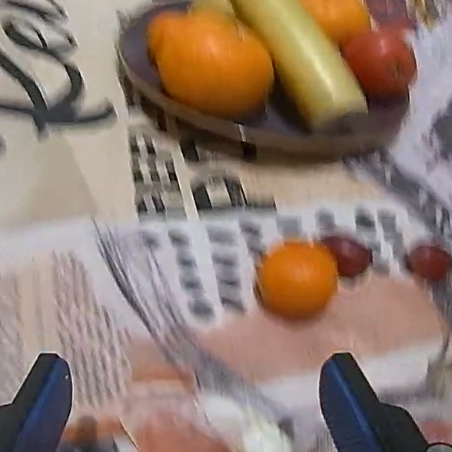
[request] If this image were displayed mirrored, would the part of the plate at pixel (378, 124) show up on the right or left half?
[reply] left
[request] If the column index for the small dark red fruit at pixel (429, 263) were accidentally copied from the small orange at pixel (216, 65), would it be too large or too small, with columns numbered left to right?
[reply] too small
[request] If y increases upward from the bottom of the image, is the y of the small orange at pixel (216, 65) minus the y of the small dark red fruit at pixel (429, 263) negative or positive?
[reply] positive
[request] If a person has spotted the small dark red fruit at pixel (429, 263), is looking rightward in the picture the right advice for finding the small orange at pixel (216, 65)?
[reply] no
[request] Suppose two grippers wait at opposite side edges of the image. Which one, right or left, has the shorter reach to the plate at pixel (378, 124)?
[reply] right
